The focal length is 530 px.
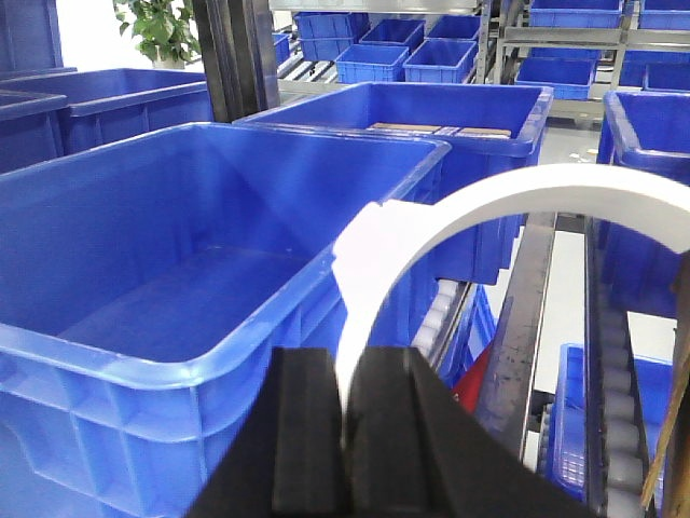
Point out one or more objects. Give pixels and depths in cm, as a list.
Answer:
- white pipe [373,253]: 13.0 cm
- blue bin [130,362]: 19.7 cm

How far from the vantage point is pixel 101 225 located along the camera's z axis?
52.8 cm

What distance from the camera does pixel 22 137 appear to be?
26.43 inches

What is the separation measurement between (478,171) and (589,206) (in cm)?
44.0

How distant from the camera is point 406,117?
3.351ft

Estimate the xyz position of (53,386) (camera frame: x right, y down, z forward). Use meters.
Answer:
(-0.117, 0.059, 0.216)

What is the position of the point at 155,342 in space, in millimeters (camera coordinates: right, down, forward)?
(-174, 95, 495)

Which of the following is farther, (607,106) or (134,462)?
(607,106)

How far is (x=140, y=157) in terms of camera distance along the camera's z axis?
0.564 metres

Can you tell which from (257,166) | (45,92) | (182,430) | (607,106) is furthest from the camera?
(45,92)

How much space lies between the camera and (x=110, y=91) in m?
1.169

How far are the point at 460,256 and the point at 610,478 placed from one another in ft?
0.938

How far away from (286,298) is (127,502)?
0.109 m

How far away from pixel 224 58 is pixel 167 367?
79.8 centimetres

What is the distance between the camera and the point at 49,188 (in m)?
0.470

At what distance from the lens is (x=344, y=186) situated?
58.9cm

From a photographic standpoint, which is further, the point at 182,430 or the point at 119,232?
the point at 119,232

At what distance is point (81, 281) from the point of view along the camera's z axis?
1.689ft
